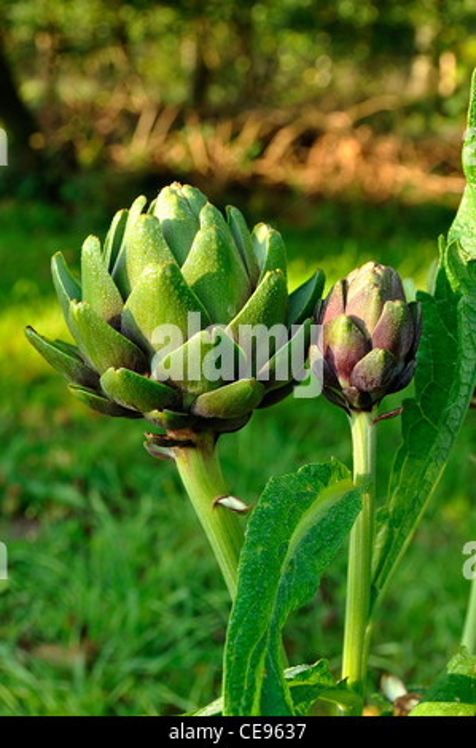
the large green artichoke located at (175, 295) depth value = 47 centimeters
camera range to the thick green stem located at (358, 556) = 51 centimeters
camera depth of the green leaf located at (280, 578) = 45 centimeters
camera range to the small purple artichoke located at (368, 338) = 48 centimeters
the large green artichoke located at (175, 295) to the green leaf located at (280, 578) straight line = 11 centimeters
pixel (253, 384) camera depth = 47 centimeters
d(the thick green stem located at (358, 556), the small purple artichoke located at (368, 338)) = 9 centimeters
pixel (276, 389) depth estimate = 49 centimeters
